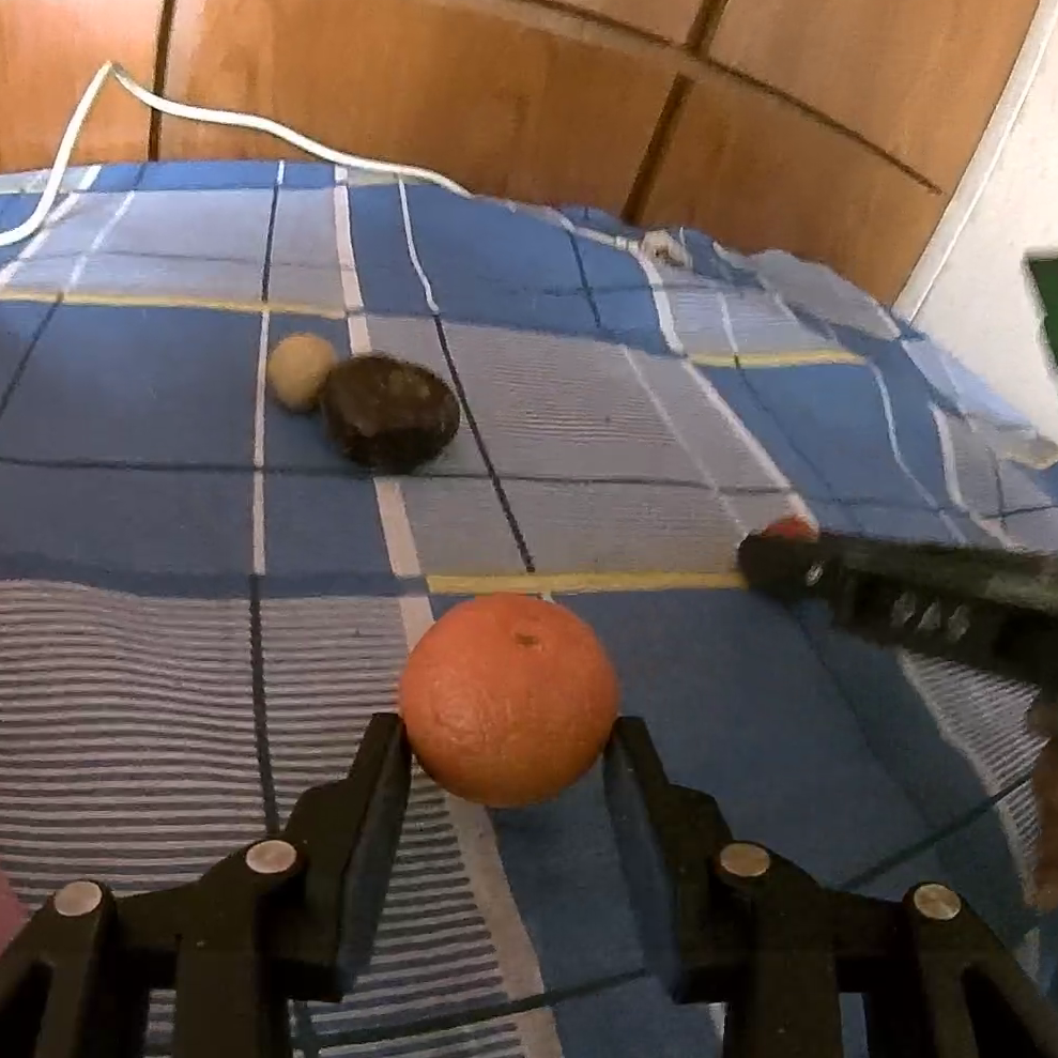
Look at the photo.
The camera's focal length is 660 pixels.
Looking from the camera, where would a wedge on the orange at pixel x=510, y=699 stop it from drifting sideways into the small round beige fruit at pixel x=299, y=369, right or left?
left

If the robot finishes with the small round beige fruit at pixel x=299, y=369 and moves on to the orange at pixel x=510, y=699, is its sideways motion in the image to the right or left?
right

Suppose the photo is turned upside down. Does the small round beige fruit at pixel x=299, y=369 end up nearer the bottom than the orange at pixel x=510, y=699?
yes

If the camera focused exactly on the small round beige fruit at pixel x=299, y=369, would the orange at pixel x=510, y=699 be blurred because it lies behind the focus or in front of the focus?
in front of the focus

